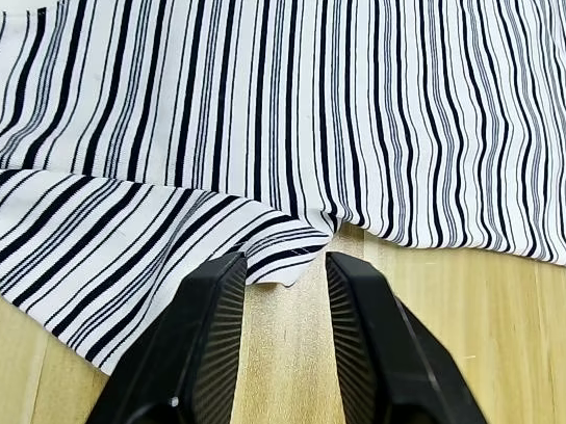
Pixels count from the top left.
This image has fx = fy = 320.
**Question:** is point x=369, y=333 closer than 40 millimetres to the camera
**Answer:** No.

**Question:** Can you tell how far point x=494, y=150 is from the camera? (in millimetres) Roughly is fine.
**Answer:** It's about 200 millimetres away.

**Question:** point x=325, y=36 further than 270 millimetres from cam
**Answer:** No.

